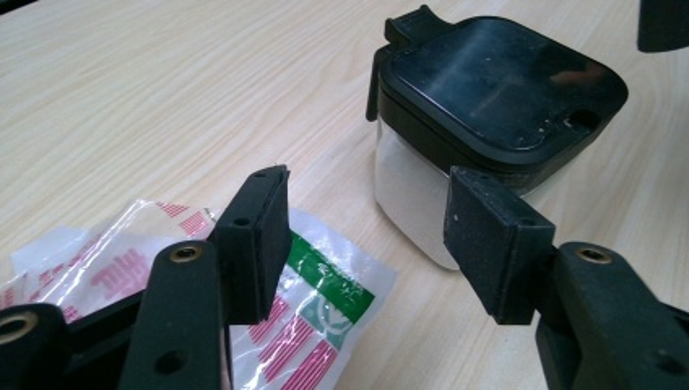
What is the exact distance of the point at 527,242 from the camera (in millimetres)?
74

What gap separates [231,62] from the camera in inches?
11.61

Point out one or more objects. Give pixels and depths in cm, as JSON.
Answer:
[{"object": "container", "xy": [496, 82], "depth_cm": 13.5}]

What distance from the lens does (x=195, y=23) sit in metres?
0.337

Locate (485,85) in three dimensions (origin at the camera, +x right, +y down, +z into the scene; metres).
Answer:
(0.053, -0.042, 0.133)

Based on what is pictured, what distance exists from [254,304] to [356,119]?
7.50 inches

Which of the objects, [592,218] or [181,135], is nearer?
[592,218]

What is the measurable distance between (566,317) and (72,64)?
38.9 cm

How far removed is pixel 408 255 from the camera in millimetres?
186

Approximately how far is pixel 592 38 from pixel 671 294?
232 mm

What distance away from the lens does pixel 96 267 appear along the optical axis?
13.7 centimetres

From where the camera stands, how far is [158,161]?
231mm

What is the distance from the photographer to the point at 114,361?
61 millimetres

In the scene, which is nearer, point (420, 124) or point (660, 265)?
point (420, 124)

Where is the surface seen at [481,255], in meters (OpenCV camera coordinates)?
(0.034, 0.015, 0.087)

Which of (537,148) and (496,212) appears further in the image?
(537,148)

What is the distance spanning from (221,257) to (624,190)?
0.233 metres

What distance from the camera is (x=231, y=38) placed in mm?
318
